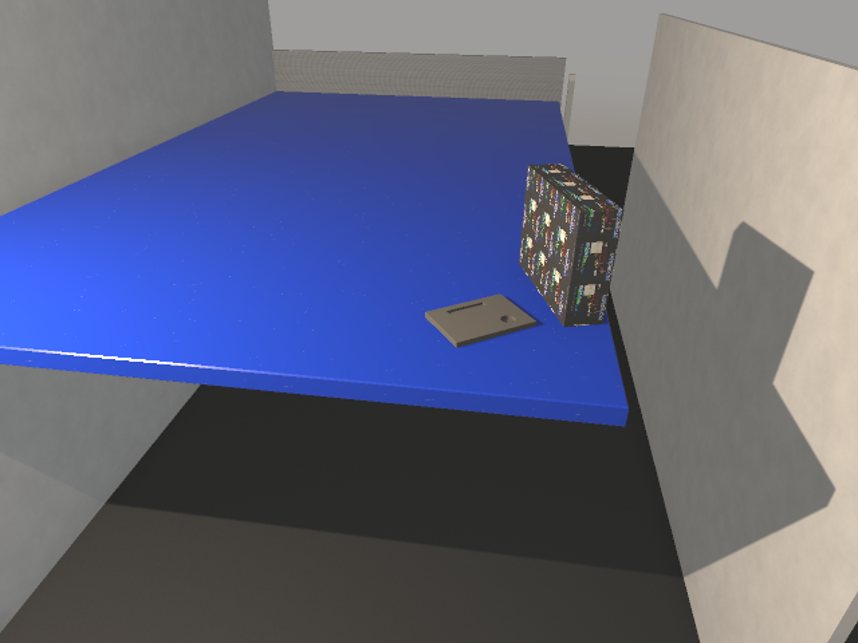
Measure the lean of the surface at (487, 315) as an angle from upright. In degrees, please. 90
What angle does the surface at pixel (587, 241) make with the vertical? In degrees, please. 0
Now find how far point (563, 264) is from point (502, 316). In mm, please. 112
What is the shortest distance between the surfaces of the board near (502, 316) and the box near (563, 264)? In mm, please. 38
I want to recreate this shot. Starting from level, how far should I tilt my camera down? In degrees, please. 30
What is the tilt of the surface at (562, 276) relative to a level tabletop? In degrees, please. 90
